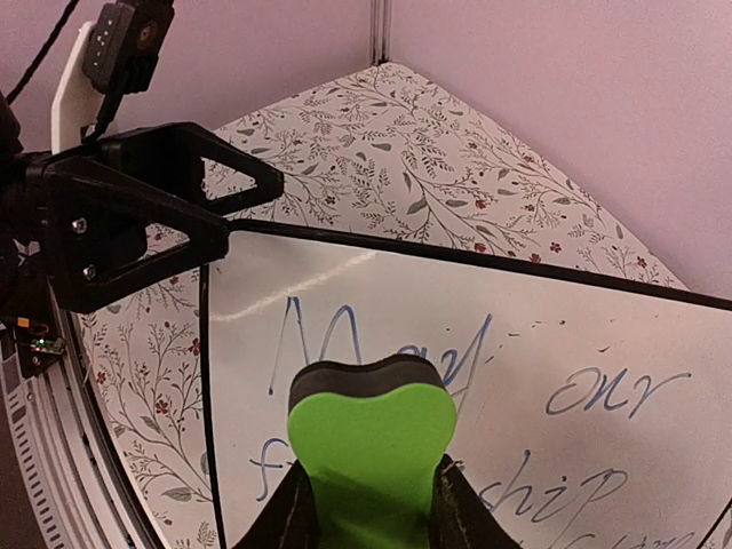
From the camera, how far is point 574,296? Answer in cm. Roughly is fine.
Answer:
About 17 centimetres from the camera.
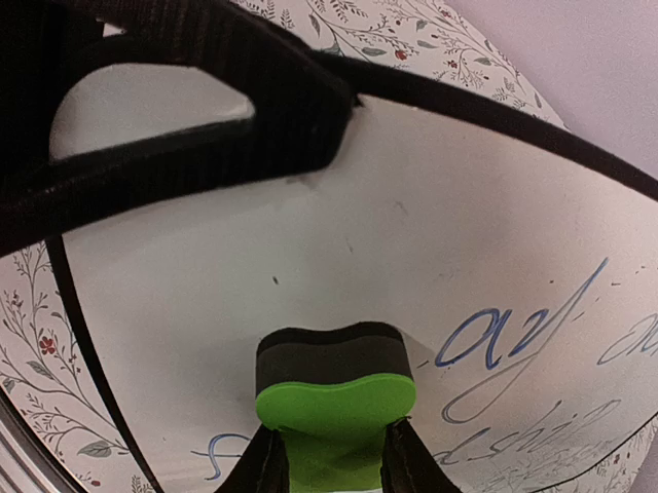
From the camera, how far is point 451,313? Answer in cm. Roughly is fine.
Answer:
About 9 centimetres from the camera.
